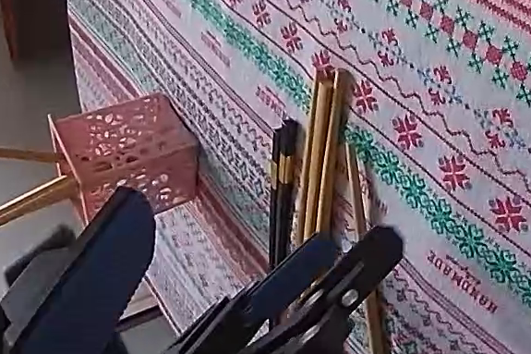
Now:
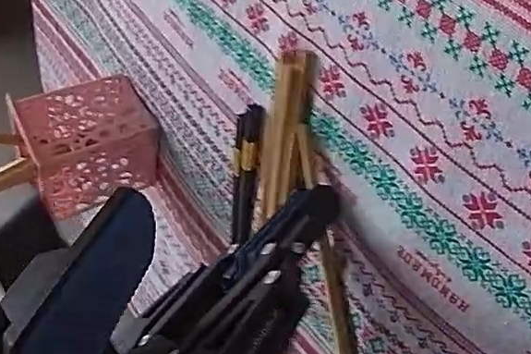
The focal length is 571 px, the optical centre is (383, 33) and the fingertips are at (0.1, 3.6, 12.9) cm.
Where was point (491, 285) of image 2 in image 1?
[518, 286]
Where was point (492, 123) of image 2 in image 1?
[515, 131]
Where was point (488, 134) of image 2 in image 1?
[511, 142]
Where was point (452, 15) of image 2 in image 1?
[475, 30]
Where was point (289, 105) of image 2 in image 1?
[325, 121]
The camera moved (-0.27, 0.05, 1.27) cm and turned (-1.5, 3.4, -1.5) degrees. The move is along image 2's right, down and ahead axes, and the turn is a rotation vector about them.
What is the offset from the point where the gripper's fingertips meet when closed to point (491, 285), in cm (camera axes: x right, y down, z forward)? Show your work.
Match in image 1: (518, 286)
Lens distortion: too large to triangulate
Depth ≈ 20.0 cm
Right of the camera ≈ 4.1 cm
Down from the camera ≈ 9.6 cm
From the fingertips = (right, down, depth) - fingertips = (4.1, 9.6, 20.0) - (0.1, 3.6, 12.9) = (4.0, 6.0, 7.1) cm
Between the fingers? no
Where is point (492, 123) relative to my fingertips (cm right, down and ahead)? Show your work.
Match in image 1: (515, 131)
Lens distortion: too large to triangulate
Depth ≈ 18.6 cm
Right of the camera = (x - centre x) × depth / focal length = (492 - 383) × 18.6 / 571 = 3.6 cm
Down from the camera = (y - centre y) × depth / focal length = (123 - 33) × 18.6 / 571 = 2.9 cm
From the fingertips = (right, down, depth) - fingertips = (3.6, 2.9, 18.6) - (0.1, 3.6, 12.9) = (3.5, -0.7, 5.7) cm
Between the fingers? no
